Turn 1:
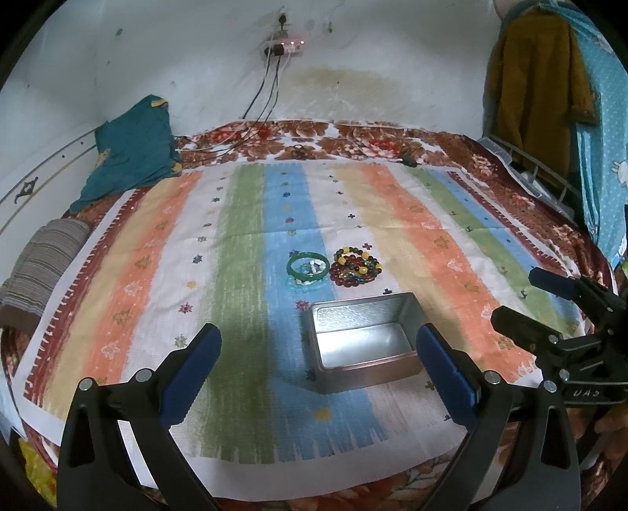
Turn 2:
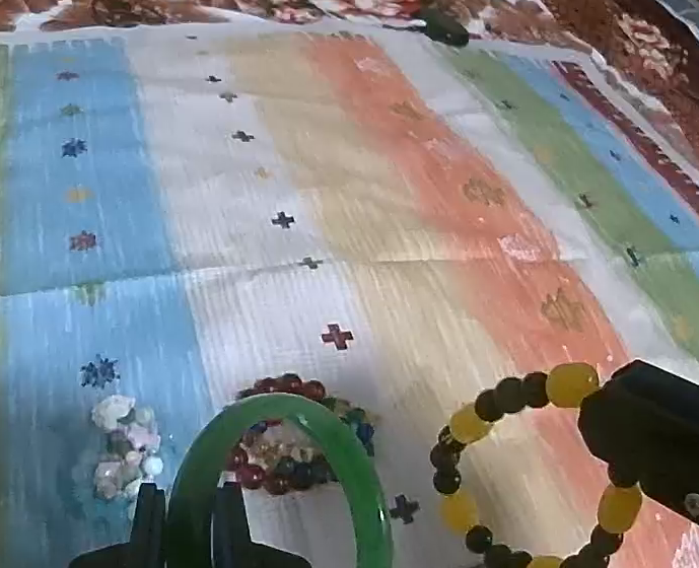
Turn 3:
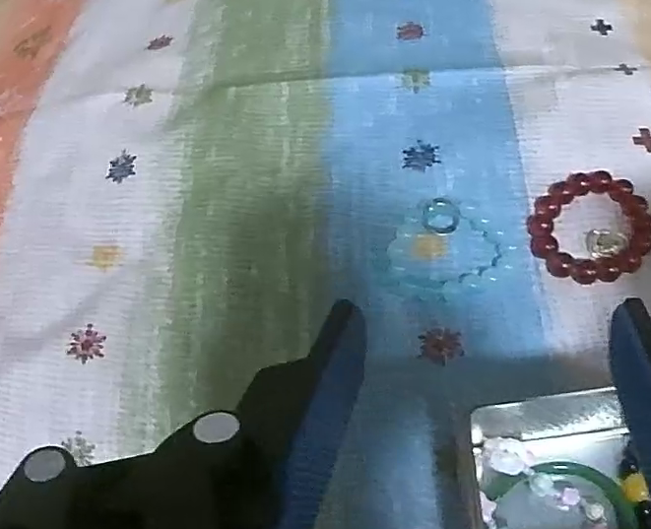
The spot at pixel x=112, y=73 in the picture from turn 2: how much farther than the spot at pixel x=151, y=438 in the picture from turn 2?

261 mm.

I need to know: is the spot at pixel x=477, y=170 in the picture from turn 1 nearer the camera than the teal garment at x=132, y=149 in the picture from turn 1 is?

No.

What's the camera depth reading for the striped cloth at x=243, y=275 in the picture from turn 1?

398 mm.

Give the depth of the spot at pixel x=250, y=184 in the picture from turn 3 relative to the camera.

350 mm.

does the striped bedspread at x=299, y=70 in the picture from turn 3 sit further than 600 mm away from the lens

No.

